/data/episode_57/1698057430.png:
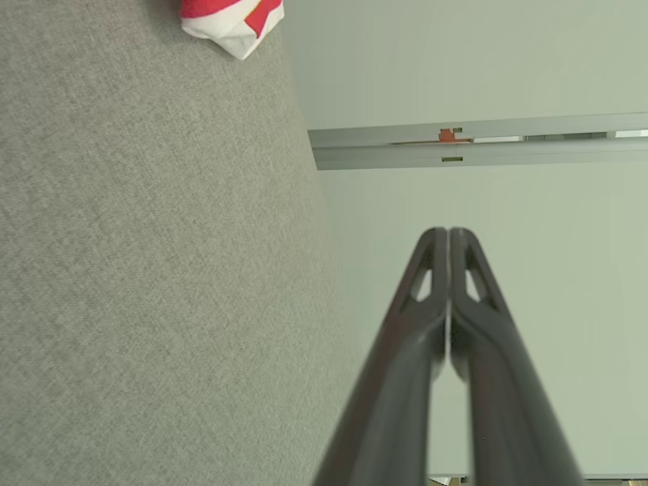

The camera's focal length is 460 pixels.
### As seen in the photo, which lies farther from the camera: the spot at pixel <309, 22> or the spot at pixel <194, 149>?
the spot at pixel <309, 22>

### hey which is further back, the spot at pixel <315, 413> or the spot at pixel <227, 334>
the spot at pixel <315, 413>

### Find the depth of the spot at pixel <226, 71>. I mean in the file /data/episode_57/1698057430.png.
29.1 centimeters

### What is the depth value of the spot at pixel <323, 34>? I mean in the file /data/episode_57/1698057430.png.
66.7 centimeters

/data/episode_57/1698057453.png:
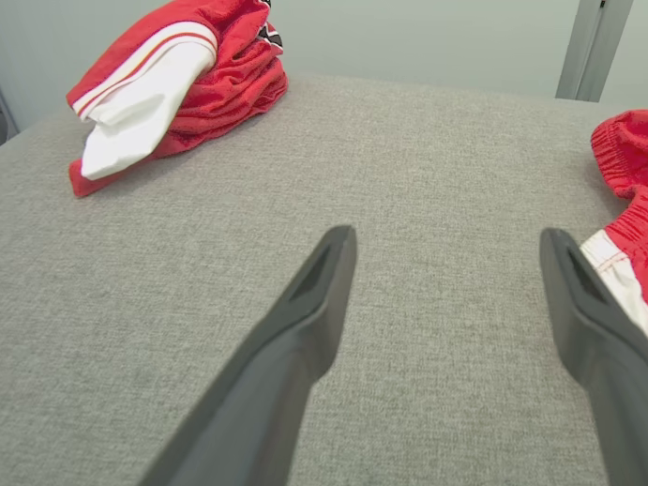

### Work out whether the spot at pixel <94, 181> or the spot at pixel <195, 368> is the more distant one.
the spot at pixel <94, 181>

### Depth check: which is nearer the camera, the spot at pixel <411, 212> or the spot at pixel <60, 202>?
the spot at pixel <411, 212>

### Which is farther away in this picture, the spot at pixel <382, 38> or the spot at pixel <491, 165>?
the spot at pixel <382, 38>

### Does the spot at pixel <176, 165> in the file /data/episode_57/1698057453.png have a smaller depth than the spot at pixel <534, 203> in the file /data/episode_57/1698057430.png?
yep

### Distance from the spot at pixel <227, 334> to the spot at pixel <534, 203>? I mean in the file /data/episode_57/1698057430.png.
62.3 centimeters

